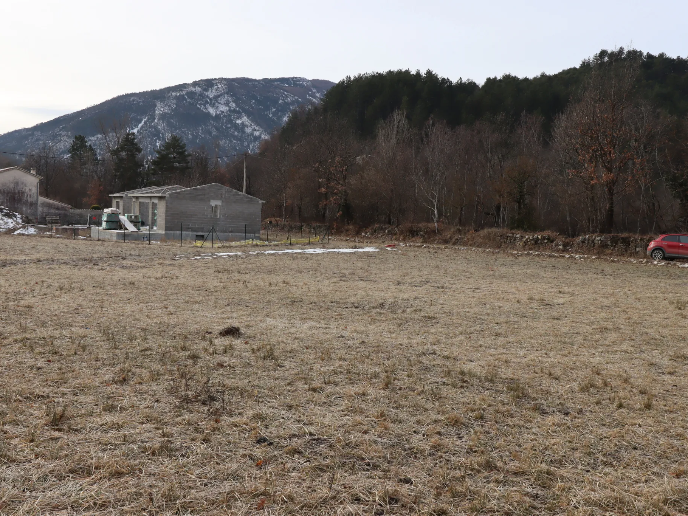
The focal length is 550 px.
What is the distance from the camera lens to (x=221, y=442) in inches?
183

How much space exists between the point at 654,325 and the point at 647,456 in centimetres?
694

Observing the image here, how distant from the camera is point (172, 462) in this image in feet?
14.0

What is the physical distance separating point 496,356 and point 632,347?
2512 millimetres

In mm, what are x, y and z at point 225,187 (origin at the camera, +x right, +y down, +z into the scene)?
(-9354, -5578, 43557)

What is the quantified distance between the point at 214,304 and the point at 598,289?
11.5m

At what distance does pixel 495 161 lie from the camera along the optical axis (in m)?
48.1

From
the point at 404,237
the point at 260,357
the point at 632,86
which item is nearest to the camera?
the point at 260,357

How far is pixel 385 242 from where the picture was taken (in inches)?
1687

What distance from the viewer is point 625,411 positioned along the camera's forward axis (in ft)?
18.3

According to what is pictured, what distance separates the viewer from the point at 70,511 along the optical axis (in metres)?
3.56

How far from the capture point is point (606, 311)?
477 inches

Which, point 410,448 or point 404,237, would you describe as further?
point 404,237

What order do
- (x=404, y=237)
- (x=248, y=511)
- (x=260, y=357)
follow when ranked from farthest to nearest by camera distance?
1. (x=404, y=237)
2. (x=260, y=357)
3. (x=248, y=511)

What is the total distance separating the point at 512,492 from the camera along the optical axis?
12.7ft

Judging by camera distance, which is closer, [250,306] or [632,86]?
[250,306]

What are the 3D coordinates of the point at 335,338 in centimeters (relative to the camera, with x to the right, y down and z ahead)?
(-13, 130, 876)

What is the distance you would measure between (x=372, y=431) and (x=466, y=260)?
923 inches

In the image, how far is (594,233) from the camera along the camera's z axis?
32462 mm

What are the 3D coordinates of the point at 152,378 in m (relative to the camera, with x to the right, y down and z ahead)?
(-2.18, 1.38, 6.29)

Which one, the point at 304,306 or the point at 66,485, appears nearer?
the point at 66,485

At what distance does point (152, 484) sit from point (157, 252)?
2435cm

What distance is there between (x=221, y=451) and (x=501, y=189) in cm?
3890
